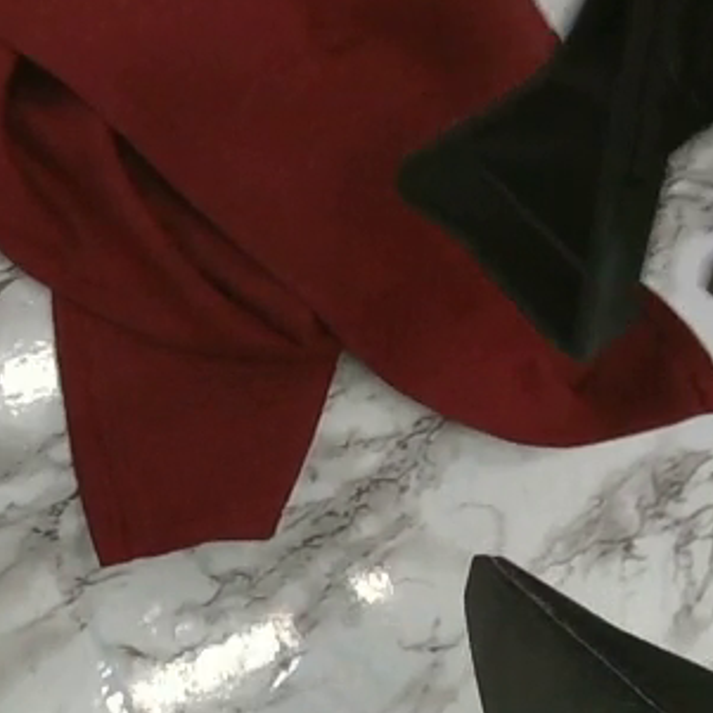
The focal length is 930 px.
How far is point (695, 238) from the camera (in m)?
0.43
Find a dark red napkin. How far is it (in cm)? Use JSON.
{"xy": [169, 86], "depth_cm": 29.3}
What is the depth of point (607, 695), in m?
0.09
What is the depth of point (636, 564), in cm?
40.9
